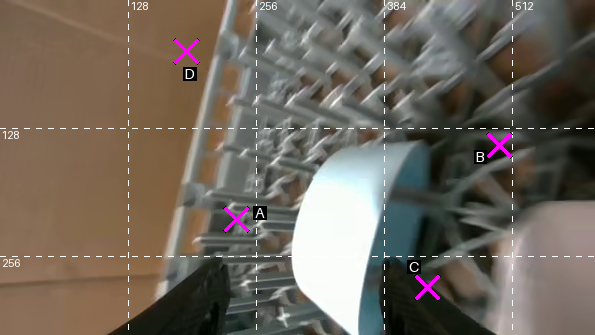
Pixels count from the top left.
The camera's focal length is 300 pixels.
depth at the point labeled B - 0.20 m
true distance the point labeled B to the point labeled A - 0.32 m
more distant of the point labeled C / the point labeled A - The point labeled A
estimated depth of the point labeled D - 0.52 m
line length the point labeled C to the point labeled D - 0.55 m
